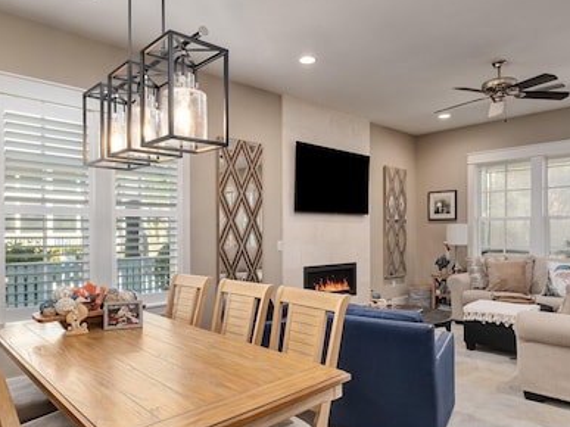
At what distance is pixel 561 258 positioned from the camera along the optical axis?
5470 millimetres

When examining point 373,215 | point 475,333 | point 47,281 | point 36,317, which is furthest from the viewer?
point 373,215

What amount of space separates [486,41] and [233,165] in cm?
259

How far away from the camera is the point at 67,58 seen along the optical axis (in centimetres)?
347

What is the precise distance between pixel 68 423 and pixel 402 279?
19.5 feet

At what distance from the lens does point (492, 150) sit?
635cm

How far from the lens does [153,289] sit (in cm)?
388

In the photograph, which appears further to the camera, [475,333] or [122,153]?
[475,333]

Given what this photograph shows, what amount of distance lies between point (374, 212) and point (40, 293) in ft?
15.2

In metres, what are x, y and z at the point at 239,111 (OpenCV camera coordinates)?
(-0.50, -1.10, 4.64)

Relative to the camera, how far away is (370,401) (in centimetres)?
243

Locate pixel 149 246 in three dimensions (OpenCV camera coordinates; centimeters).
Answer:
(-125, 31, 387)

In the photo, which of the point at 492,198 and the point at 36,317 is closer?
the point at 36,317

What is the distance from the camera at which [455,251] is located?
6667 mm

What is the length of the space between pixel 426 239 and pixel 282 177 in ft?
10.6

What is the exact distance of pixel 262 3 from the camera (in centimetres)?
309

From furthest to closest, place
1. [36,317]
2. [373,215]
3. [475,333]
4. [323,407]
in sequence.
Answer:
1. [373,215]
2. [475,333]
3. [36,317]
4. [323,407]

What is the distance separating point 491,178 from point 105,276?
5.68 m

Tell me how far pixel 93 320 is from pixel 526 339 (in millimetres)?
2859

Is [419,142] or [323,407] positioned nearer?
[323,407]

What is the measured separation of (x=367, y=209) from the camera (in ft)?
20.0

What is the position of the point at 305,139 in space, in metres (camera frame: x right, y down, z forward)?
(0.25, -0.91, 5.33)

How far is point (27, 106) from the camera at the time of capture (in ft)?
10.6
